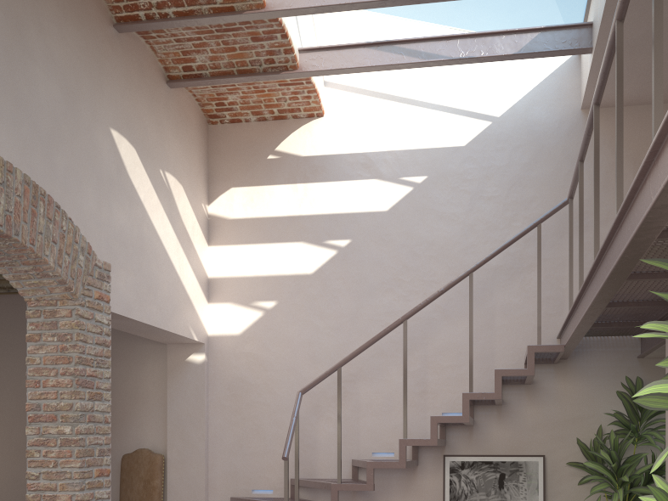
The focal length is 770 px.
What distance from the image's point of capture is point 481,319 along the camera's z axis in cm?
703

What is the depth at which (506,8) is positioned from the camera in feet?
23.4

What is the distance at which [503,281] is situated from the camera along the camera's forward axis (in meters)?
7.07

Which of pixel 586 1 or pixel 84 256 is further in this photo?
pixel 586 1

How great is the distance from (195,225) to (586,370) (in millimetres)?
3818

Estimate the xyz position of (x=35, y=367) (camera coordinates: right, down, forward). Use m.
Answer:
(-2.03, 0.79, 5.29)

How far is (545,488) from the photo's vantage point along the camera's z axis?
6.41m

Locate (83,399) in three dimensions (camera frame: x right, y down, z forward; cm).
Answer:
(-170, 100, 522)

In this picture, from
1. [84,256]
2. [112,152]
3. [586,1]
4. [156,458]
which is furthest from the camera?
[156,458]

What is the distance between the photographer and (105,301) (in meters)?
5.68

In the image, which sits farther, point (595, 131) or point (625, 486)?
point (625, 486)

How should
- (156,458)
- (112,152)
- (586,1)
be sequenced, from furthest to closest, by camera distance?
(156,458) → (586,1) → (112,152)

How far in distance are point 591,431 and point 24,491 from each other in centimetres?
558

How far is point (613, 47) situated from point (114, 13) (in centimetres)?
378

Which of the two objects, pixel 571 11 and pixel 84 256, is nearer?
pixel 84 256

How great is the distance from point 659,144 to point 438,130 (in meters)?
5.04

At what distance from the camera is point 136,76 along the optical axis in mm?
6599

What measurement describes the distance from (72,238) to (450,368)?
3412mm

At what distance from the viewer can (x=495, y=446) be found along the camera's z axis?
672 cm

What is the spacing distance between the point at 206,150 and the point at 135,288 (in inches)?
84.9

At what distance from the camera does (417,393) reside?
6.99m

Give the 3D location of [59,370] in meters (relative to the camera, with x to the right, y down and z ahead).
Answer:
(-1.86, 0.81, 5.25)

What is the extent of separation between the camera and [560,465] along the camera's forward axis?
6.55 m
